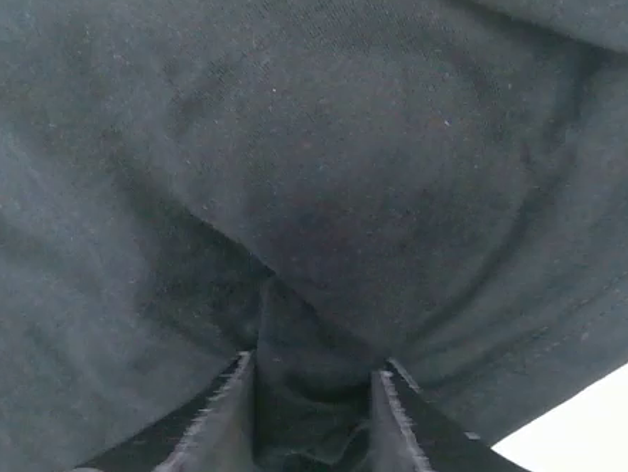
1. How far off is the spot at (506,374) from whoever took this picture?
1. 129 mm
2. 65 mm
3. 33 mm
1. 129 mm
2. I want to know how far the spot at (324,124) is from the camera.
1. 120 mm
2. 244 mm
1. 120 mm
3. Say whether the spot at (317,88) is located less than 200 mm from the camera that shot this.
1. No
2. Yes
2. Yes
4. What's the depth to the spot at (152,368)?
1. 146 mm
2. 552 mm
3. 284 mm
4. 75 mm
1. 146 mm
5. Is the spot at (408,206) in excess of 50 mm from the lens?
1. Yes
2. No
1. Yes
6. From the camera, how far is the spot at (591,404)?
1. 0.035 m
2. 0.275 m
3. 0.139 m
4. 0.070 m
3. 0.139 m
